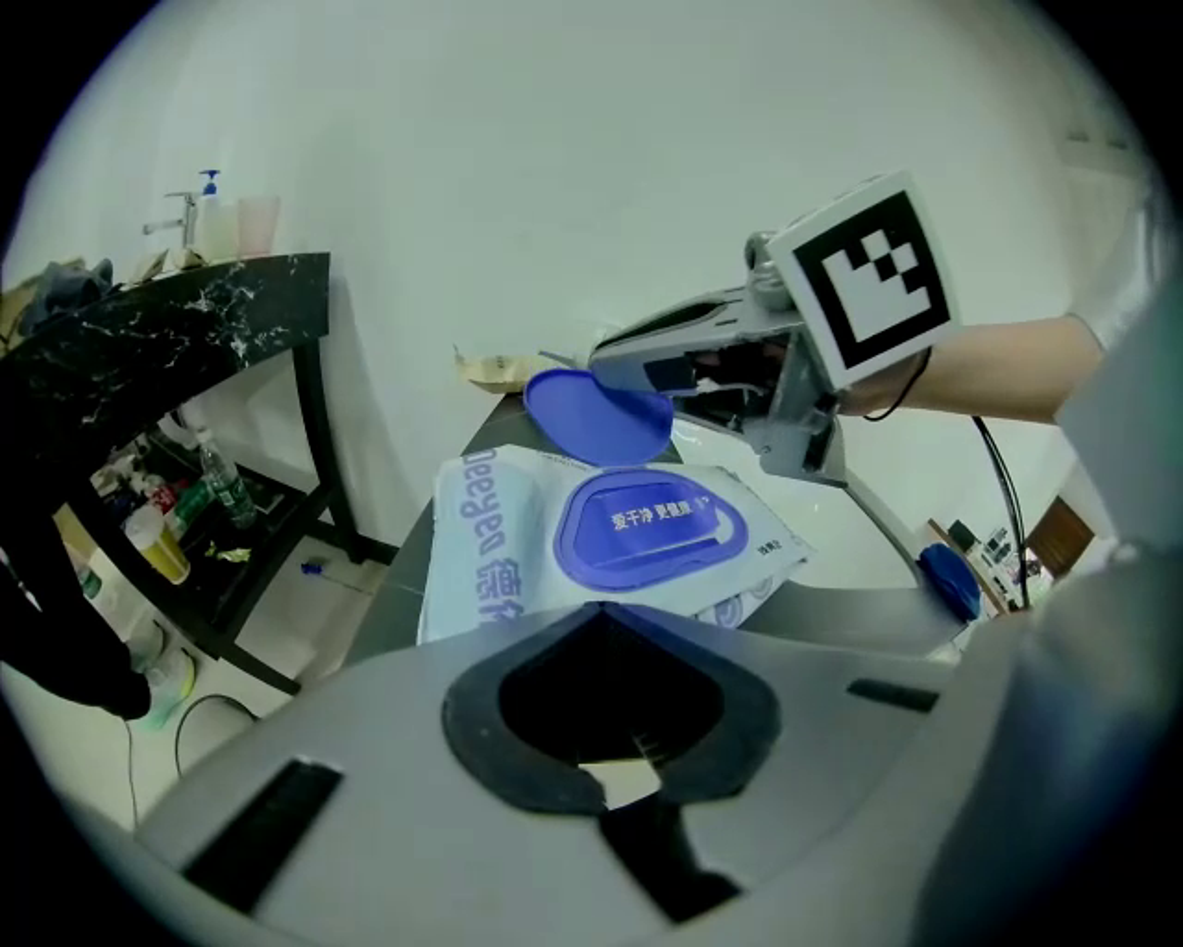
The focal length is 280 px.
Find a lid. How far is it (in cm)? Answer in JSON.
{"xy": [597, 426], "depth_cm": 18.0}
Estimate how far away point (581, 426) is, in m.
0.176
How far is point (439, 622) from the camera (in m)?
0.076
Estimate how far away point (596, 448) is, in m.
0.170
